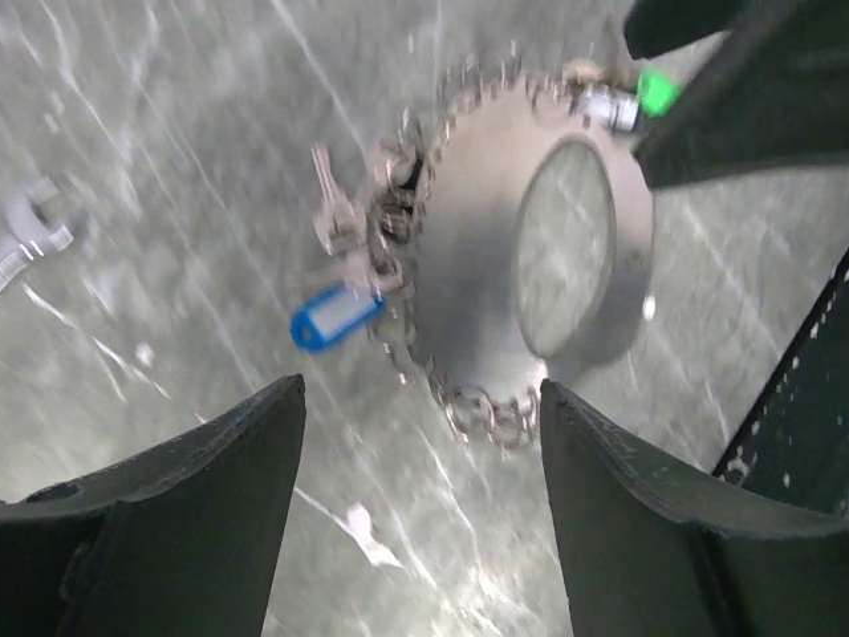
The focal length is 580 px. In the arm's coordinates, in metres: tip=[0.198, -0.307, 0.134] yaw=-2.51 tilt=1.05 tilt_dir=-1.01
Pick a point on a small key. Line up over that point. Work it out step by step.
Small key: at (340, 219)
Going straight down, the gripper lands at: (401, 398)
Offset right in the image ≈ -0.032 m
Offset up in the image ≈ 0.087 m
Image right, in the arm's axes = (cos(yaw), sin(yaw)) = (cos(-2.51), sin(-2.51)) = (-0.807, -0.590)
Image up, in the arm's axes = (-sin(yaw), cos(yaw)) = (0.590, -0.807)
Move = offset right · image right + offset up · image up = -0.032 · (-0.807, -0.590) + 0.087 · (0.590, -0.807) = (0.077, -0.051) m
Goal = tip + move = (0.198, -0.307) + (0.077, -0.051) = (0.275, -0.358) m
Distance to move = √(0.077² + (-0.051)²) = 0.092 m
Lined up before the move (within 0.02 m)? 0.092 ≥ 0.02, so no
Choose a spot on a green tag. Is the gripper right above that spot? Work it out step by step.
Green tag: at (652, 80)
Going straight down, the gripper lands at: (401, 398)
Offset right in the image ≈ 0.124 m
Offset up in the image ≈ 0.163 m
Image right, in the arm's axes = (cos(yaw), sin(yaw)) = (cos(-2.51), sin(-2.51)) = (-0.807, -0.590)
Image up, in the arm's axes = (-sin(yaw), cos(yaw)) = (0.590, -0.807)
Move = offset right · image right + offset up · image up = 0.124 · (-0.807, -0.590) + 0.163 · (0.590, -0.807) = (-0.004, -0.205) m
Goal = tip + move = (0.198, -0.307) + (-0.004, -0.205) = (0.194, -0.512) m
Distance to move = √((-0.004)² + (-0.205)²) = 0.205 m
Lined up (within 0.02 m)? 0.205 ≥ 0.02, so no
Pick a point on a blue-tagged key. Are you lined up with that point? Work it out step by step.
Blue-tagged key: at (342, 308)
Going straight down, the gripper lands at: (401, 398)
Offset right in the image ≈ -0.030 m
Offset up in the image ≈ 0.043 m
Image right, in the arm's axes = (cos(yaw), sin(yaw)) = (cos(-2.51), sin(-2.51)) = (-0.807, -0.590)
Image up, in the arm's axes = (-sin(yaw), cos(yaw)) = (0.590, -0.807)
Move = offset right · image right + offset up · image up = -0.030 · (-0.807, -0.590) + 0.043 · (0.590, -0.807) = (0.050, -0.017) m
Goal = tip + move = (0.198, -0.307) + (0.050, -0.017) = (0.248, -0.324) m
Distance to move = √(0.050² + (-0.017)²) = 0.053 m
Lined up (within 0.02 m)? 0.053 ≥ 0.02, so no
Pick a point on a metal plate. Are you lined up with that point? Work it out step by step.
Metal plate: at (507, 136)
Going straight down, the gripper lands at: (401, 398)
Offset right in the image ≈ 0.051 m
Offset up in the image ≈ 0.135 m
Image right, in the arm's axes = (cos(yaw), sin(yaw)) = (cos(-2.51), sin(-2.51)) = (-0.807, -0.590)
Image up, in the arm's axes = (-sin(yaw), cos(yaw)) = (0.590, -0.807)
Move = offset right · image right + offset up · image up = 0.051 · (-0.807, -0.590) + 0.135 · (0.590, -0.807) = (0.038, -0.139) m
Goal = tip + move = (0.198, -0.307) + (0.038, -0.139) = (0.236, -0.446) m
Distance to move = √(0.038² + (-0.139)²) = 0.144 m
Lined up (within 0.02 m)? 0.144 ≥ 0.02, so no
